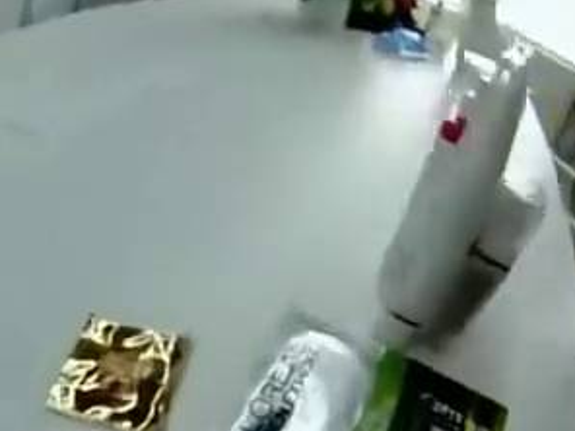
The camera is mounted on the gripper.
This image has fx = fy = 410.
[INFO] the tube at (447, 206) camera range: 17.7 centimetres
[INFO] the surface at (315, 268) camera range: 28.0 centimetres
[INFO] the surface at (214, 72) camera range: 57.0 centimetres
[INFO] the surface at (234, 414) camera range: 18.4 centimetres
